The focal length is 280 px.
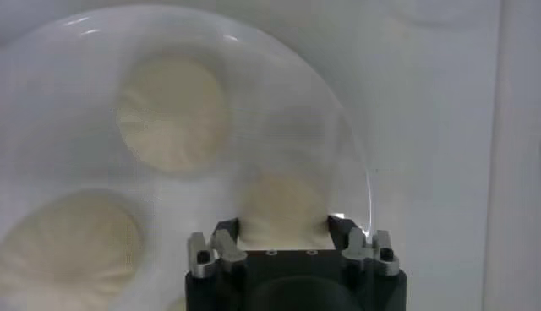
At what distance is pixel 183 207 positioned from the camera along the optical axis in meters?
0.22

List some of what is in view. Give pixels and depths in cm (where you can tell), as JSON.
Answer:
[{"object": "bun", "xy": [283, 207]}, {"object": "plate", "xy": [339, 151], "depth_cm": 24.5}]

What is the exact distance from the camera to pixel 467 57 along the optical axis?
296 mm

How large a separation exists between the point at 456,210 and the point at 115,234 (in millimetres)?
336

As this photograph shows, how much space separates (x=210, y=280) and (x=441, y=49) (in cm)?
30.9

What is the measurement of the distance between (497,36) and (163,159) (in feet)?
1.22

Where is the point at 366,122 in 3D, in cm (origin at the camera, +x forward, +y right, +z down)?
(26.7, 9.0, -3.6)

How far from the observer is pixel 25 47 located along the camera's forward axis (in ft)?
0.56

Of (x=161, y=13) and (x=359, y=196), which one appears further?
(x=359, y=196)

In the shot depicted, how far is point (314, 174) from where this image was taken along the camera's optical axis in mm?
244

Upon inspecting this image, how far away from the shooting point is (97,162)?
0.20m

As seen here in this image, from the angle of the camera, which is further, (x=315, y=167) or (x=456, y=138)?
(x=456, y=138)

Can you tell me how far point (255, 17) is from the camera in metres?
0.23

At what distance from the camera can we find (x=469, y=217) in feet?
1.02

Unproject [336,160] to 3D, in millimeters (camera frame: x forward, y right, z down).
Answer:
(246, 56, 0)

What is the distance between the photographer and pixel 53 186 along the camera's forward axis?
194 millimetres

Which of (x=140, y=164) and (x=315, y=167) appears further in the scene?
(x=315, y=167)

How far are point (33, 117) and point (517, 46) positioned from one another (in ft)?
1.49
